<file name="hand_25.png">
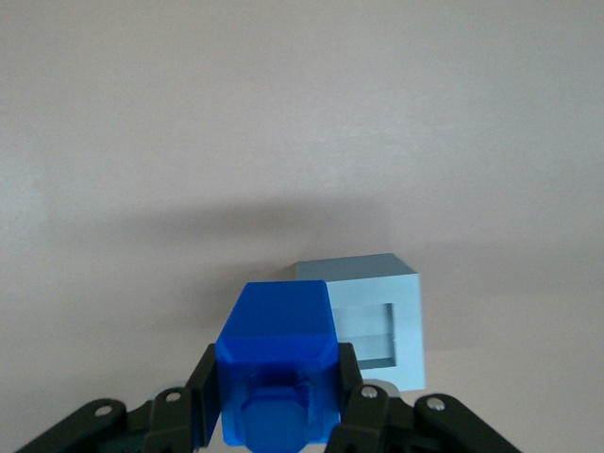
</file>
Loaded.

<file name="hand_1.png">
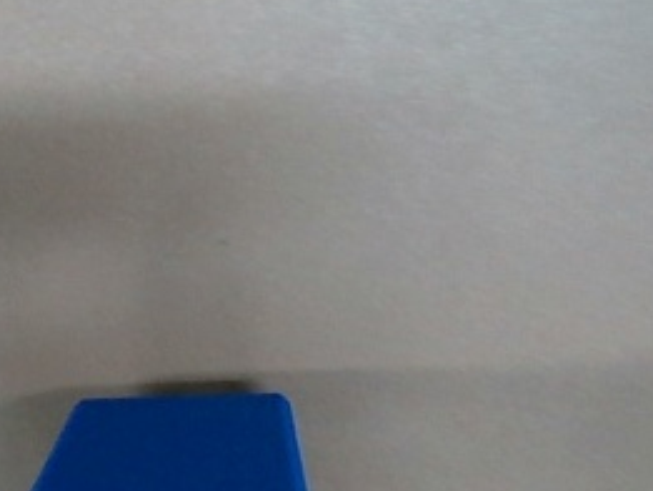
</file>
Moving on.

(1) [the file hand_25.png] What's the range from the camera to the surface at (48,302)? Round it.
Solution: I'd say 14 inches.
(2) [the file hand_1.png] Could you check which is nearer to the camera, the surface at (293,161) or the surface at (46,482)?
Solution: That's the surface at (46,482).
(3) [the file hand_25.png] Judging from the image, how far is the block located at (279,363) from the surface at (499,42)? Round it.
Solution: That's roughly 13 inches.
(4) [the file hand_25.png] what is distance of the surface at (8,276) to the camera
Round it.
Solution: Around 13 inches.
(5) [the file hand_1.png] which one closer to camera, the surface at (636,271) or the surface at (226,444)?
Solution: The surface at (226,444), by the look of it.
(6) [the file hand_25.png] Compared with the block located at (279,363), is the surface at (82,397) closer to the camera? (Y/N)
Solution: N
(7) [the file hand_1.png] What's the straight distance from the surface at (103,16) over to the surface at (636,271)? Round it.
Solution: About 5 inches apart.
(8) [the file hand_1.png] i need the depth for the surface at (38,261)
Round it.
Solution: Somewhere near 8 inches.
